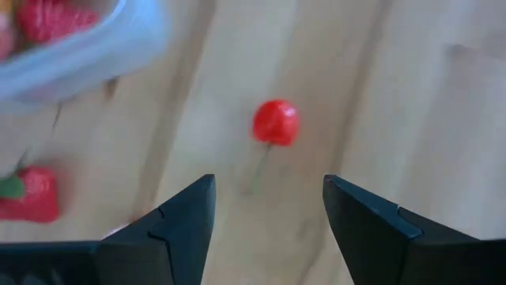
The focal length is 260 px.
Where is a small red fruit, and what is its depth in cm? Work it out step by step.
Location: (277, 119)
Edges: (272, 143), (280, 99)
Size in pixels = √((280 - 272)² + (143 - 99)²) = 45 px
Real size ≈ 2.4 cm
Distance = focal length × real size / size in pixels = 260 × 2.4 / 45 = 13.9 cm
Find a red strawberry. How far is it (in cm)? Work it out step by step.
Location: (35, 208)
Edges: (29, 166), (29, 220)
Size in pixels = 220 - 166 = 54 px
Real size ≈ 3.1 cm
Distance = focal length × real size / size in pixels = 260 × 3.1 / 54 = 14.9 cm
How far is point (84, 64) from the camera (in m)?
0.11
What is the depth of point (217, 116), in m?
0.15
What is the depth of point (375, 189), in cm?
14.4
